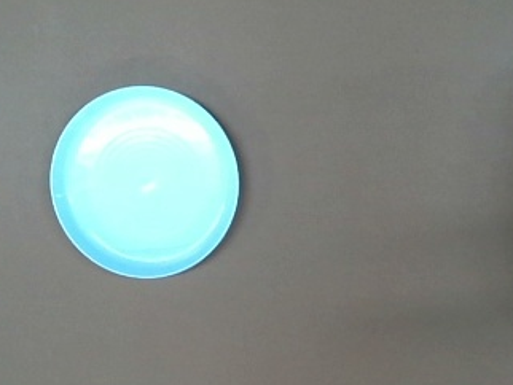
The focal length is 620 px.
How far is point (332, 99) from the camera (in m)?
0.59
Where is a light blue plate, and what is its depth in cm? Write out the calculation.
Location: (145, 169)
Edge pixels: (144, 86), (144, 277)
Size in pixels = 277 − 86 = 191 px
Physical size ≈ 18.5 cm
Depth = focal length × physical size ÷ size in pixels = 620 × 18.5 ÷ 191 = 60.1 cm
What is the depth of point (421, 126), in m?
0.59
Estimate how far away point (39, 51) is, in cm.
59.9
